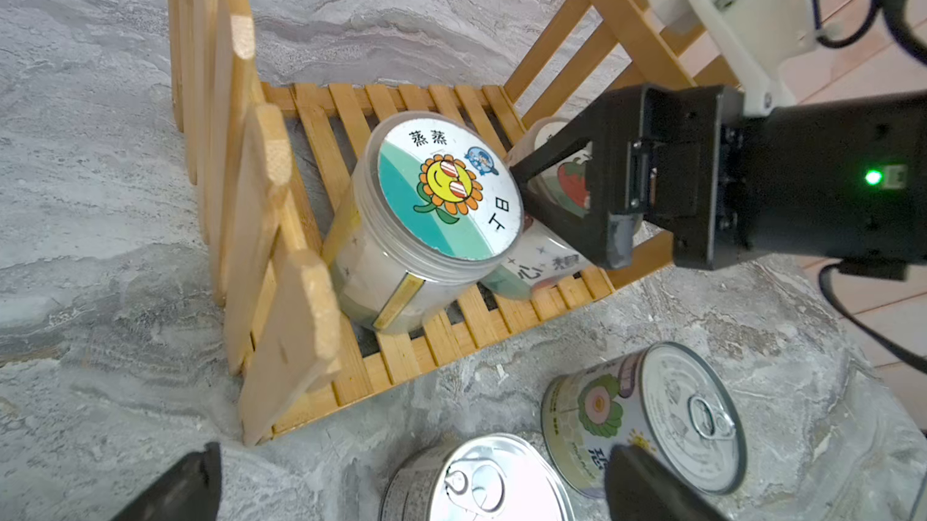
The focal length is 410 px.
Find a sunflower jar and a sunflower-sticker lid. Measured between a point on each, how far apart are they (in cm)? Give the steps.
Sunflower jar: pixel (425, 229), depth ≈ 17.2 cm
Sunflower-sticker lid: pixel (445, 183), depth ≈ 18.9 cm
Difference in the image plane ≈ 2.2 cm
Depth difference = 18.9 - 17.2 = 1.7 cm
Distance = √(difference in the image plane² + depth difference²) = √(2.2² + 1.7²) = 2.8 cm
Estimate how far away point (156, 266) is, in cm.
22.4
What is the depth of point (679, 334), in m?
0.38
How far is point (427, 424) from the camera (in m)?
0.24
